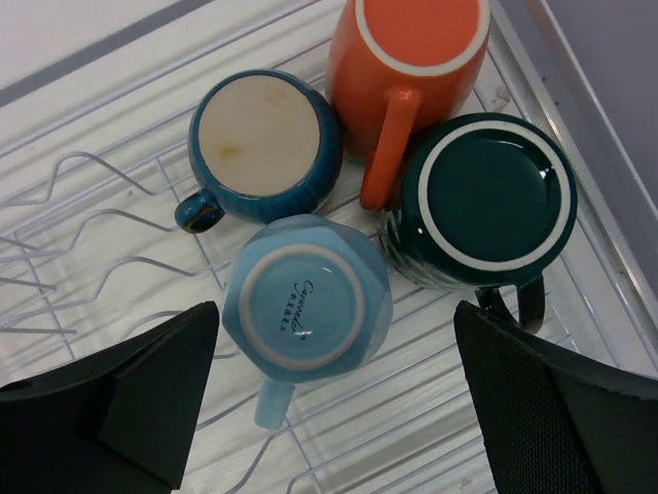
> right or left: where does the orange mug have to go to get to the dark teal cup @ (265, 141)?
Left.
> To place the dish rack @ (99, 265) at the dark teal cup, would a person move it down or up in the picture?
Up.
> For the dish rack @ (99, 265) to end up horizontally centred in the image, which way sideways does it need to move?
Right.
> As seen in the frame, should the orange mug be carried up or down to reach the dark teal cup?
Down.
